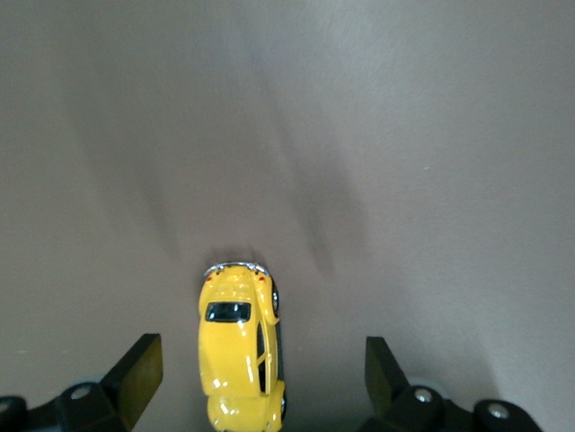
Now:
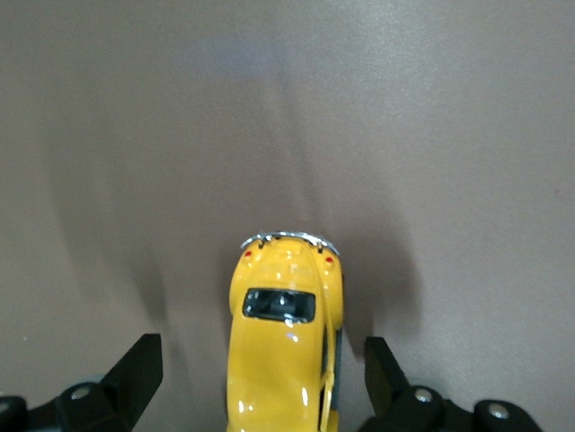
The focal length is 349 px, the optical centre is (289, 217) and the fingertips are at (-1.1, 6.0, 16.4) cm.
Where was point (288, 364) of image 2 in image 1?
[237, 351]
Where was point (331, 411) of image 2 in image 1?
[278, 381]
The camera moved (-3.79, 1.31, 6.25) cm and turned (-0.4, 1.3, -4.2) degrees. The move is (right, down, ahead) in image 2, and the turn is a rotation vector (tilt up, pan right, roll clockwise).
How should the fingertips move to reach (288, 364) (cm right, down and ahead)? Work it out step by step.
Same point in image 1: (237, 351)
Lens distortion: small
Corrected for the turn = (237, 351) rotated by (0.4, -1.3, 4.2) degrees = (219, 344)
Shift in x = 219 - 288 = -69 px
Pixels from centre = 219 - 289 = -70 px
Depth = (focal length * move right - pixels from centre * move ahead) / shift = (349 * (-3.79) - (-70) * 6.25) / (-69) = (-1322.71 - (-437.5)) / (-69) = -885.21 / (-69) = 12.8 cm
Right of the camera = (x - centre x) * depth / focal length = (288 - 289) * 12.8 / 349 = 0.0 cm
Down from the camera = (y - centre y) * depth / focal length = (364 - 217) * 12.8 / 349 = 5.4 cm
Offset = (right, down, depth) - fingertips = (0.0, 5.4, 12.8) - (-1.1, 6.0, 16.4) = (1.1, -0.6, -3.6) cm
Between the fingers? maybe
